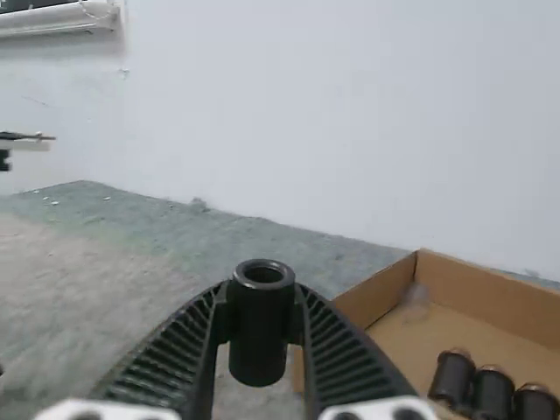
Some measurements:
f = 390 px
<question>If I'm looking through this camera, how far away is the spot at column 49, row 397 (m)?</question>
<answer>Around 0.211 meters.</answer>
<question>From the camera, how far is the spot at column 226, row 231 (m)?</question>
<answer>Roughly 0.465 meters from the viewpoint.</answer>
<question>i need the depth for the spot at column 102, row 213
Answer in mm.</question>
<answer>Around 512 millimeters.</answer>
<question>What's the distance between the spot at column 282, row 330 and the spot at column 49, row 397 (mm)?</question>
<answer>Just about 171 millimeters.</answer>
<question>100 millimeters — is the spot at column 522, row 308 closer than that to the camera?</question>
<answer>Nope.</answer>
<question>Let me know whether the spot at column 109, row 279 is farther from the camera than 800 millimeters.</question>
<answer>Nope.</answer>
